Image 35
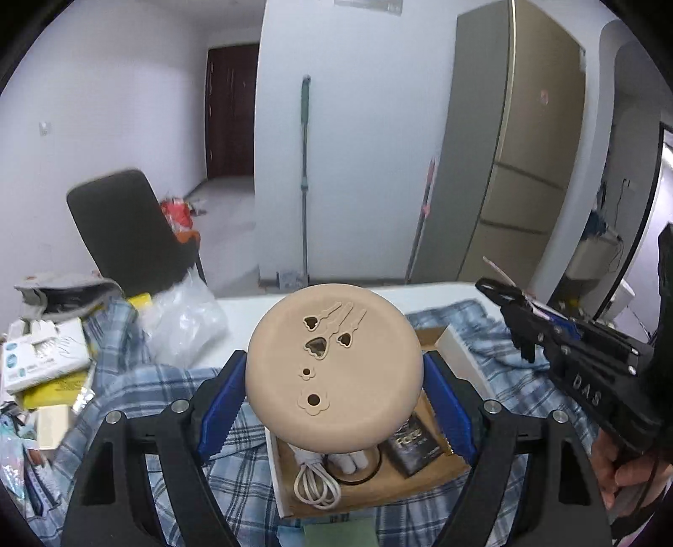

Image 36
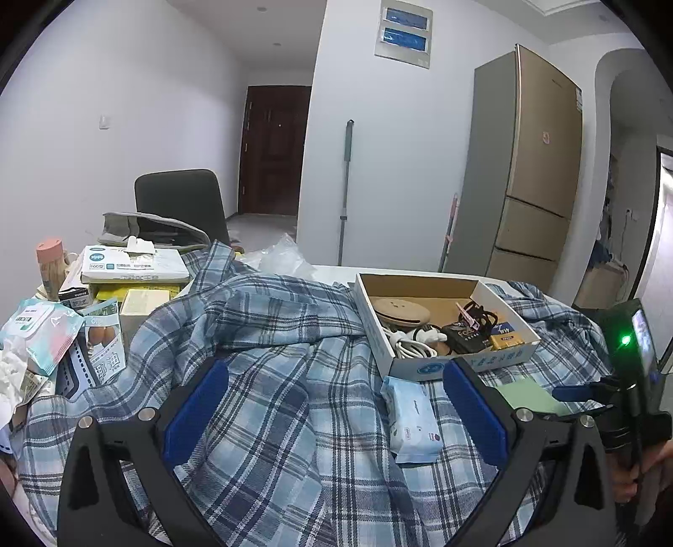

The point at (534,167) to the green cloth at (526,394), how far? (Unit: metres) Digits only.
1.131

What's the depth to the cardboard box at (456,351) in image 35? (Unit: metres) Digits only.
0.300

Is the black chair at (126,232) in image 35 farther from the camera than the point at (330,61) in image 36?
no

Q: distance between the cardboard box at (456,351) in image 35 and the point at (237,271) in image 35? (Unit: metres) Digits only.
1.667

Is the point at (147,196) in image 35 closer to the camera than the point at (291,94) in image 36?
yes

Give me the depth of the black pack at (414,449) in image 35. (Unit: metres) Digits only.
0.206

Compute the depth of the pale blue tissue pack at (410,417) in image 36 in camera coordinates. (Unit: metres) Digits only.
0.181

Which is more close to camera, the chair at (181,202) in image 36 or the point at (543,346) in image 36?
point at (543,346) in image 36

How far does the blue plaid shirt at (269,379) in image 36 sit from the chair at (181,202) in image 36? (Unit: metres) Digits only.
0.805

